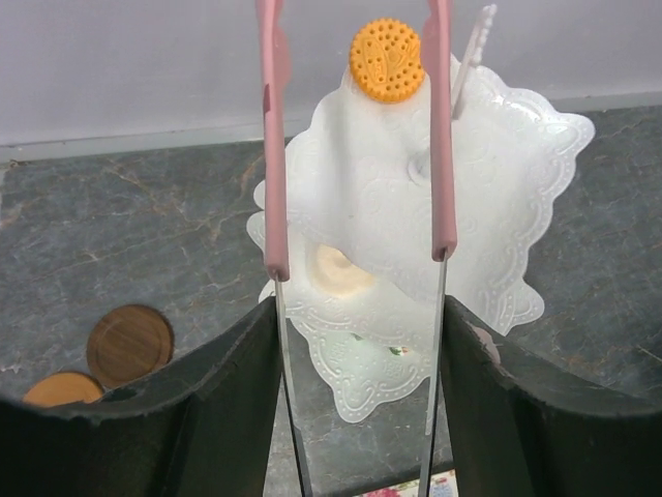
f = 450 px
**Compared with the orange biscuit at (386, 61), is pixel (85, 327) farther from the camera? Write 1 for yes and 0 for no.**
1

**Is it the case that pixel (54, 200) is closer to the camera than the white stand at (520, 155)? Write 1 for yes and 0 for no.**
0

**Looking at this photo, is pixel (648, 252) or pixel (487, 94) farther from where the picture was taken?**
pixel (648, 252)

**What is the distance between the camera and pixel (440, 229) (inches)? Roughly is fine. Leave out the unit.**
5

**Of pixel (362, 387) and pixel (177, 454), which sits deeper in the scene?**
pixel (362, 387)

